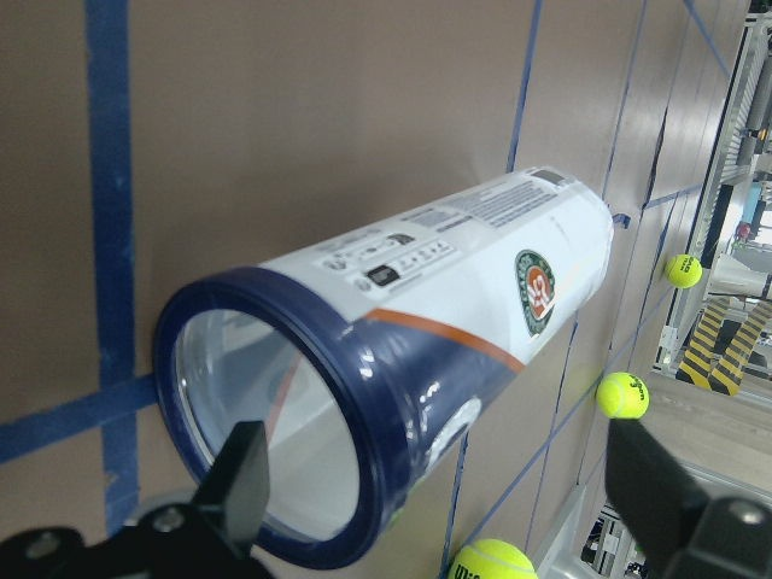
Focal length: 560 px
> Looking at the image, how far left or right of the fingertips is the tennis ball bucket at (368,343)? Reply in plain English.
In the left-right direction, the tennis ball bucket at (368,343) is displaced from the claw by 17 mm to the left.
